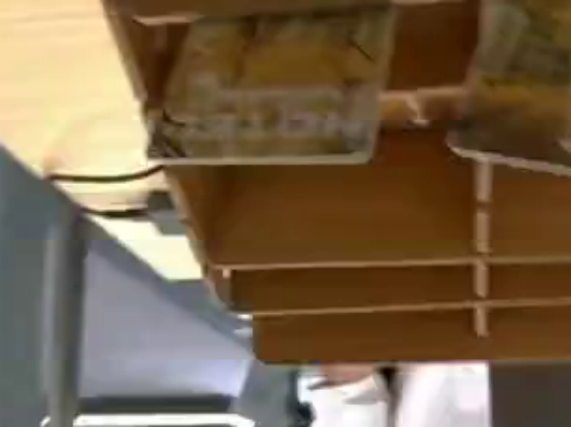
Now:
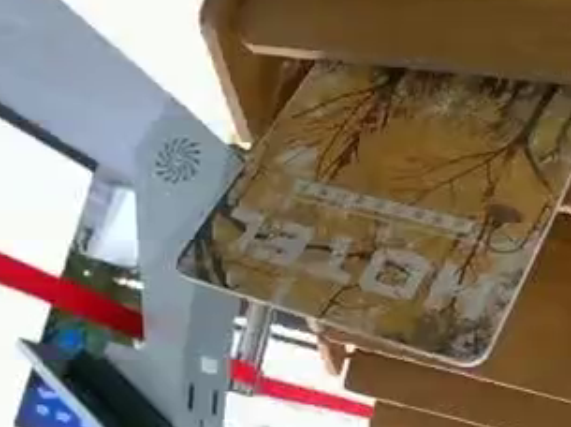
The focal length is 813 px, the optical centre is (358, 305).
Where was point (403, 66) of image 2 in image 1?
[256, 13]
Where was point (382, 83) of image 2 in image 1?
[245, 28]
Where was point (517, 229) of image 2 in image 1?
[365, 87]
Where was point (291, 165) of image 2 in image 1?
[202, 85]
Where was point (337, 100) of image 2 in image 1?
[218, 42]
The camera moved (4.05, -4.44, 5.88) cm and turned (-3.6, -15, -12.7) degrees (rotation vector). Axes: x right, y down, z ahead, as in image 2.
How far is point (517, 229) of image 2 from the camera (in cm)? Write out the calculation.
Same point in image 1: (365, 87)
Lens distortion: small
With the camera's turn undone = (365, 87) rotated by (3.6, 15, 12.7) degrees = (642, 52)
Disparity in y = 52 - 229 = -177 px
Pixels from centre = 52 - 305 = -253 px
Depth = (focal length × move down - pixels from centre × move ahead) / disparity = (813 × (-4.44) - (-253) × 5.88) / (-177) = (-3609.72 - (-1487.64)) / (-177) = -2122.08 / (-177) = 12.0 cm
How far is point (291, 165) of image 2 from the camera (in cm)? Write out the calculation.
Same point in image 1: (202, 85)
Lens distortion: small
With the camera's turn undone = (202, 85) rotated by (3.6, 15, 12.7) degrees = (473, 25)
Disparity in x = 473 - 291 = 182 px
Pixels from centre = 473 - 358 = 115 px
Depth = (focal length × move right - pixels from centre × move ahead) / disparity = (813 × 4.05 - 115 × 5.88) / 182 = (3292.65 - 676.2) / 182 = 2616.45 / 182 = 14.4 cm
